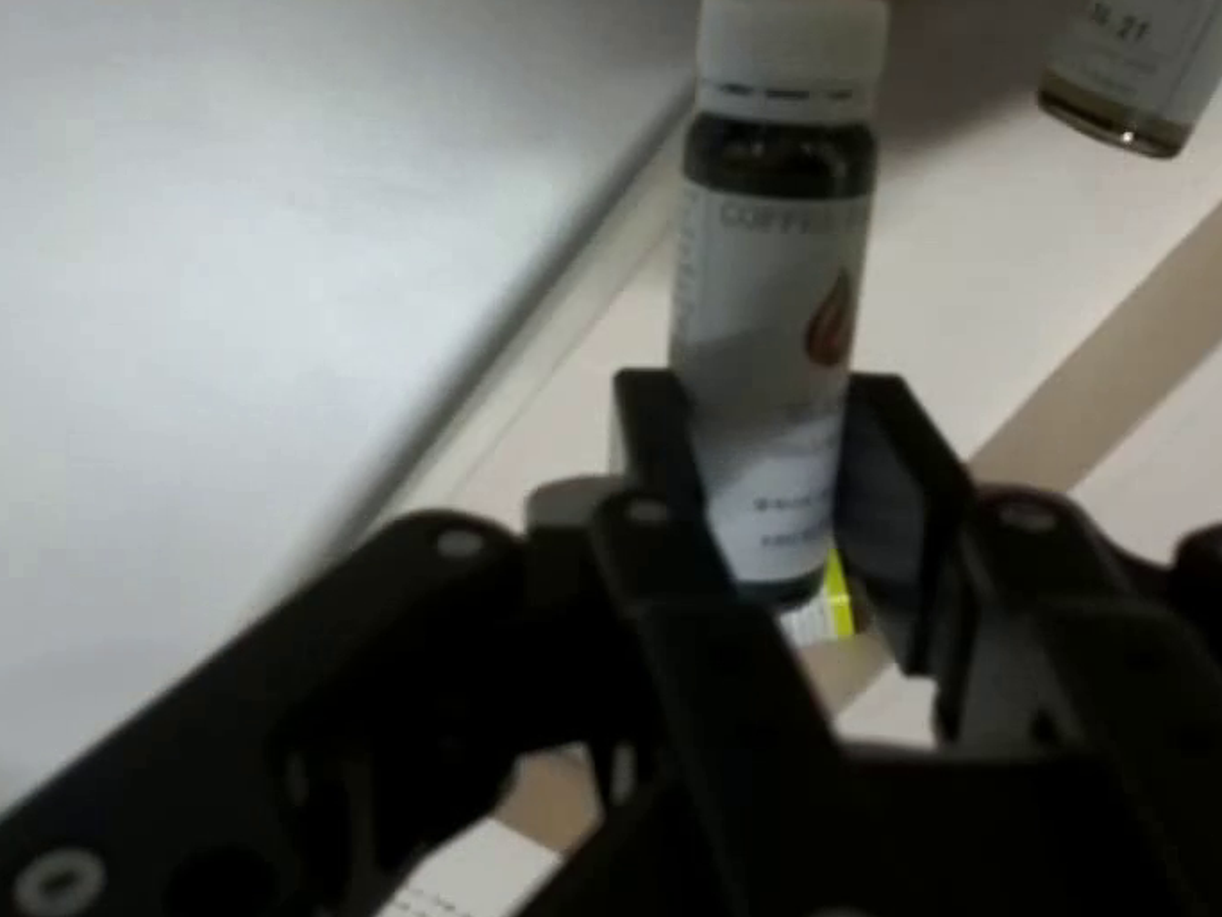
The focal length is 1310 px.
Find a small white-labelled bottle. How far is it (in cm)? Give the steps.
Position in the image: (781, 159)
Opposite edges: (674, 288), (857, 303)
Size in the image = √((857 - 674)² + (303 - 288)²) = 184 px
True size ≈ 2.2 cm
Depth = focal length × true size / size in the image = 1310 × 2.2 / 184 = 15.7 cm
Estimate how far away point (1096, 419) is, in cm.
25.1
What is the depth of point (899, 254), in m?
0.24
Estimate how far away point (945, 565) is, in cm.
13.1
